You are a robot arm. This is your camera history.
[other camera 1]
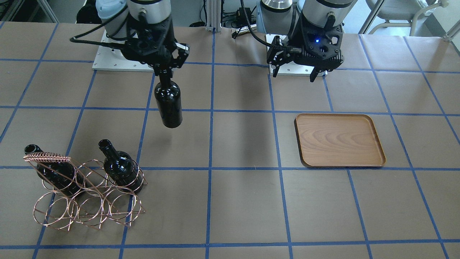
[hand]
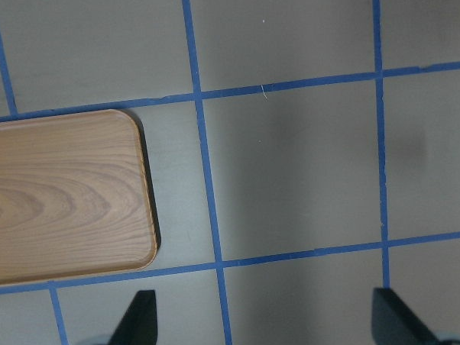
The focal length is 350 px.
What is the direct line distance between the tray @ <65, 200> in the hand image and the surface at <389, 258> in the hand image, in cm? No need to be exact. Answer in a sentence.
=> A straight line from the tray @ <65, 200> in the hand image to the surface at <389, 258> in the hand image would be 47 cm long.
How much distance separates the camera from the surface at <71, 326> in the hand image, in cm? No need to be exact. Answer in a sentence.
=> Measured from the camera, the surface at <71, 326> in the hand image is 52 cm away.
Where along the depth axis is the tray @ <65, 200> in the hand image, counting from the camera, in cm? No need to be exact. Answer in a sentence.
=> The distance from the camera to the tray @ <65, 200> in the hand image is 49 cm.
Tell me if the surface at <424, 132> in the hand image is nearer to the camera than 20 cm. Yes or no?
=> no
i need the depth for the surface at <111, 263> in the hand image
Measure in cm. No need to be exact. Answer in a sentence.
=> The surface at <111, 263> in the hand image sits 50 cm from the camera.
